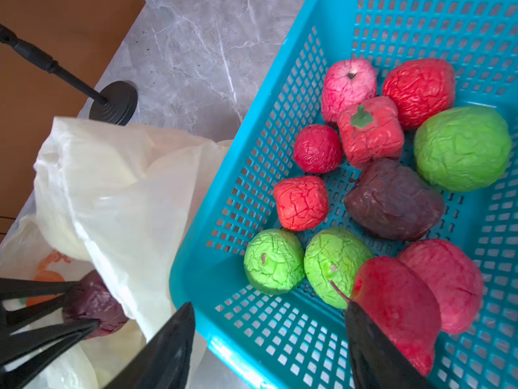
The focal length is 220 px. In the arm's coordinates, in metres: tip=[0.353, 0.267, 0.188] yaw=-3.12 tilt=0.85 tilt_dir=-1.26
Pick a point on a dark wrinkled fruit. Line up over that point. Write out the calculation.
Dark wrinkled fruit: pixel (393, 204)
Where the gripper would land: (316, 290)
Error right in the picture: about 0.079 m
Error up in the picture: about 0.070 m
Picture right, in the arm's axes = (cos(yaw), sin(yaw)) = (cos(-3.12), sin(-3.12)) = (-1.000, -0.022)
Picture up, in the arm's axes = (-sin(yaw), cos(yaw)) = (0.022, -1.000)
Move = error right * picture right + error up * picture up = 0.079 * (-1.000, -0.022) + 0.070 * (0.022, -1.000) = (-0.077, -0.072) m
New position = tip + move = (0.353, 0.267) + (-0.077, -0.072) = (0.276, 0.195) m
Distance to move = sqrt((-0.077)^2 + (-0.072)^2) = 0.105 m
Already lined up (within 0.02 m)? 0.105 >= 0.02, so no
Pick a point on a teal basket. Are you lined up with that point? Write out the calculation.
Teal basket: pixel (512, 45)
Where the gripper would land: (316, 290)
Error right in the picture: about 0.199 m
Error up in the picture: about 0.205 m
Picture right, in the arm's axes = (cos(yaw), sin(yaw)) = (cos(-3.12), sin(-3.12)) = (-1.000, -0.022)
Picture up, in the arm's axes = (-sin(yaw), cos(yaw)) = (0.022, -1.000)
Move = error right * picture right + error up * picture up = 0.199 * (-1.000, -0.022) + 0.205 * (0.022, -1.000) = (-0.194, -0.209) m
New position = tip + move = (0.353, 0.267) + (-0.194, -0.209) = (0.159, 0.058) m
Distance to move = sqrt((-0.194)^2 + (-0.209)^2) = 0.285 m
Lined up (within 0.02 m)? 0.285 >= 0.02, so no
